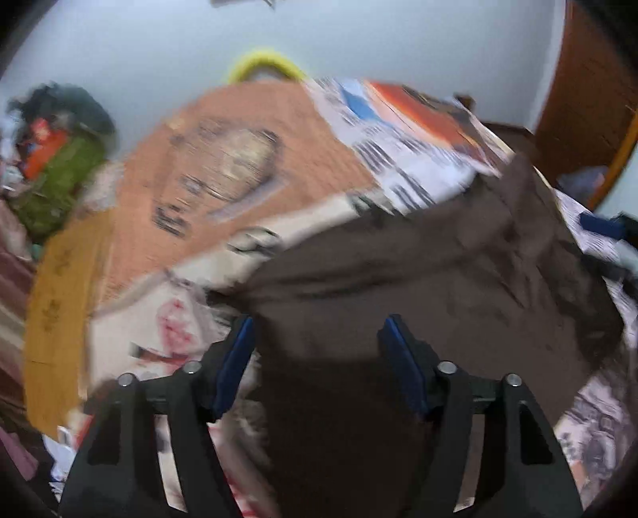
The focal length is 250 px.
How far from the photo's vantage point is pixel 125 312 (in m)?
0.230

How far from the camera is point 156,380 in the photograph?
66 mm

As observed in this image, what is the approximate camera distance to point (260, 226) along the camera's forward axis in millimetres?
266

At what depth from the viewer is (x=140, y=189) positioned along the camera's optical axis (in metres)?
0.323

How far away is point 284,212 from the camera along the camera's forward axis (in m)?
0.273

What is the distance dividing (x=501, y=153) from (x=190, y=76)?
1.252 metres

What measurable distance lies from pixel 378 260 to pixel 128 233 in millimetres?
352

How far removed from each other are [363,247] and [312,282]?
4.7cm

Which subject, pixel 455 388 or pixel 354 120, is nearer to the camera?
pixel 455 388

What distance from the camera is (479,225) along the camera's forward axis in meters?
0.180

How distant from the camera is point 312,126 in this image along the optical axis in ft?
1.166

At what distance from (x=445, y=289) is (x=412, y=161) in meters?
0.167

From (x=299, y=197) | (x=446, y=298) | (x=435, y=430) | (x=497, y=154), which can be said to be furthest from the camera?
(x=497, y=154)

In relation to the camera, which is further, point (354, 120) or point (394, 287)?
point (354, 120)

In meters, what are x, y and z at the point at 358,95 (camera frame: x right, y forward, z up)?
(0.076, 0.402, 0.320)

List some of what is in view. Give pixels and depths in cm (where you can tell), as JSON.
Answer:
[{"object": "printed bedspread", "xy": [239, 158], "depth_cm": 32.5}, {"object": "yellow-brown wooden board", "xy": [60, 287]}, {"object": "dark brown garment", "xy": [419, 279], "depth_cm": 16.7}]

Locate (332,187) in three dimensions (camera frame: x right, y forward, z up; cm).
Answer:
(1.4, 27.5, 8.1)

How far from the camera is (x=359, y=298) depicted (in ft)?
0.545
